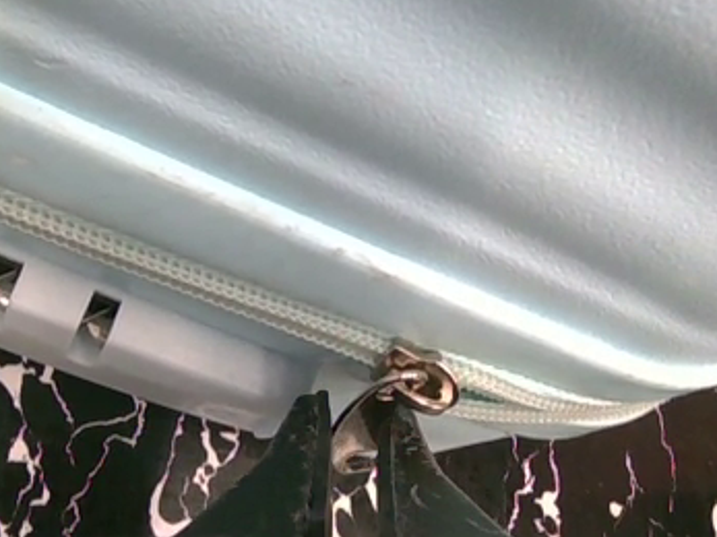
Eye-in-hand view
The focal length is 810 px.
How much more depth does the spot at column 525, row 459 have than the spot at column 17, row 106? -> Depth difference is 18.6 centimetres.
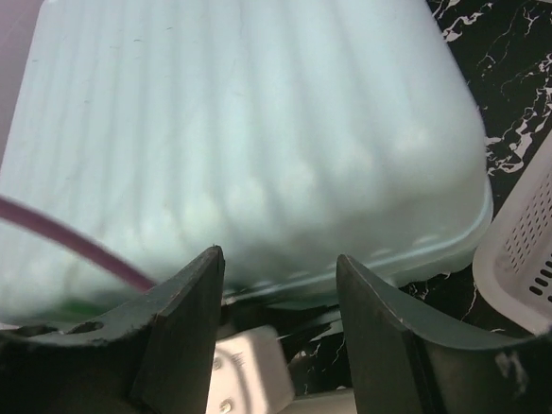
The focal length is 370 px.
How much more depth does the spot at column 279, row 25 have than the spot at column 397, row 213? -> Depth difference is 5.2 centimetres.
